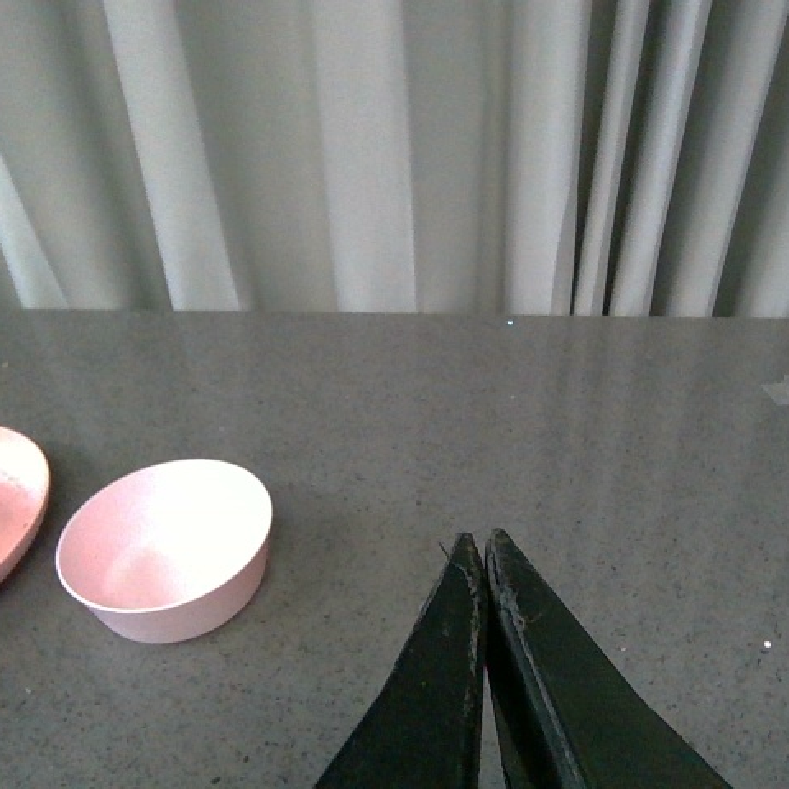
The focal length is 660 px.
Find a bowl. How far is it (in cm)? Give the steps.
Location: (163, 554)
Edge pixels: (58, 550), (267, 550)
Apparent span = 267 − 58 = 209 px
Real span ≈ 11.8 cm
Depth = focal length × real span ÷ apparent span = 660 × 11.8 ÷ 209 = 37.3 cm
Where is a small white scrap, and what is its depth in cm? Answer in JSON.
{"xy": [788, 390], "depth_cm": 58.6}
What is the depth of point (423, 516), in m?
0.447
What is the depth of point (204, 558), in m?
0.410
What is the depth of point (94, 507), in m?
0.396
